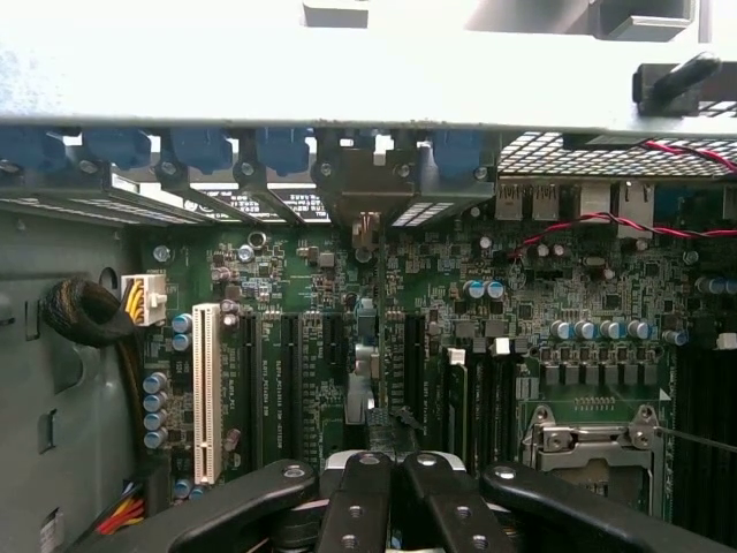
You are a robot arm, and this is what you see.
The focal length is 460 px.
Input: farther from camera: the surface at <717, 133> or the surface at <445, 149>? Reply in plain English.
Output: Of the surface at <717, 133> and the surface at <445, 149>, the one with the larger depth is the surface at <445, 149>.
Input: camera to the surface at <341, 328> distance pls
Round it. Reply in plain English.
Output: Seen from the camera, the surface at <341, 328> lies at a depth of 0.23 metres.
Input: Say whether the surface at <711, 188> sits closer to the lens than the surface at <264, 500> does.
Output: no
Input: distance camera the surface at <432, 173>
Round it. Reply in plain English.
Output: The distance between the lens and the surface at <432, 173> is 0.12 metres.
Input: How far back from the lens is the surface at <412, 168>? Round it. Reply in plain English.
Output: The surface at <412, 168> is at a depth of 0.12 metres.
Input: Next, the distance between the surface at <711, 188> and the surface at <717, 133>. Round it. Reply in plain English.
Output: Taking depth into account, the surface at <711, 188> and the surface at <717, 133> are 0.17 metres apart.
